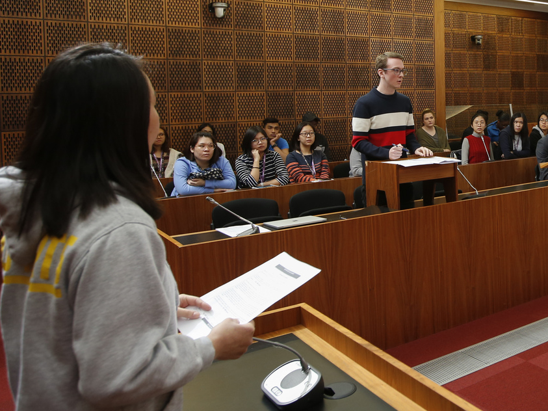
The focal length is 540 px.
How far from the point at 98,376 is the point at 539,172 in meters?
6.05

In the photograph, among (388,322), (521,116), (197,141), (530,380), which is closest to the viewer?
(530,380)

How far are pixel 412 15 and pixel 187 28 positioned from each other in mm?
3828

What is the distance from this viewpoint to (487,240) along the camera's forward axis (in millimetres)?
3631

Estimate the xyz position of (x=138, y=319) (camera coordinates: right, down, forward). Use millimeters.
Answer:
(-210, 177, 852)

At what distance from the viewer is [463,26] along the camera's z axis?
11.3 meters

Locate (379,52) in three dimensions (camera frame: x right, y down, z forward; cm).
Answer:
(168, -243, 852)

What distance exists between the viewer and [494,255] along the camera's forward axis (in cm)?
366

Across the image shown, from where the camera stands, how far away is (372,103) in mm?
4040

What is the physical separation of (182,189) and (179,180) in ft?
0.31

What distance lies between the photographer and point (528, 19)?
12.1 metres

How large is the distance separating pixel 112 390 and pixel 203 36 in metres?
6.93

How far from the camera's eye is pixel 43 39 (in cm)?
630

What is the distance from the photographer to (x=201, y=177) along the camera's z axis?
16.4ft

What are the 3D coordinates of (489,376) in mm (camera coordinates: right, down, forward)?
(1111, 881, 2748)

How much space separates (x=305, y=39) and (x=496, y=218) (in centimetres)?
507

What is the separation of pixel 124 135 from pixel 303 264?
586 millimetres

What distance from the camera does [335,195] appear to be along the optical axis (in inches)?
179

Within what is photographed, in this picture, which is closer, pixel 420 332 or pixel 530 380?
pixel 530 380

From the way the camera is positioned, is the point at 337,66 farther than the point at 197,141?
Yes

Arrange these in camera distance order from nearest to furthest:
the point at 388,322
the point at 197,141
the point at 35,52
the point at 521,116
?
the point at 388,322
the point at 197,141
the point at 35,52
the point at 521,116

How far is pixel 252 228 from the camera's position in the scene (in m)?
3.00
